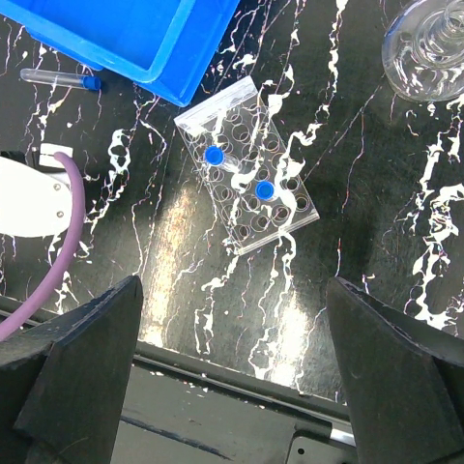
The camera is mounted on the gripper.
The gripper needs to line up with the blue bin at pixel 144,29; what side-to-side move does that take?
Options: 8.7 cm right | 8.7 cm left
Answer: 8.7 cm left
Does the tube at pixel 77,213 lie closer than 30 cm to the tips of the claw?
Options: Yes | No
Answer: Yes
In the direction the fingers point, how far is the blue bin ahead of the jaws?
Options: 142.9 cm | 65.9 cm | 310.0 cm | 30.3 cm
Answer: 30.3 cm
